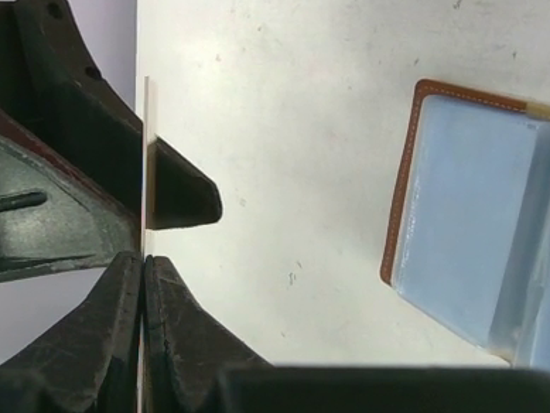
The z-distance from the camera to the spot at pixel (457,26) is 11.3 inches.
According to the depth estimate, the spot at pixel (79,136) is 8.8 inches from the camera.
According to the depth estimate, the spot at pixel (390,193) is 13.2 inches from the camera.
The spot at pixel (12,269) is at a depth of 7.3 inches.
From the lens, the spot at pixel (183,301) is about 4.2 inches away.
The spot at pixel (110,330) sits 3.6 inches from the camera.
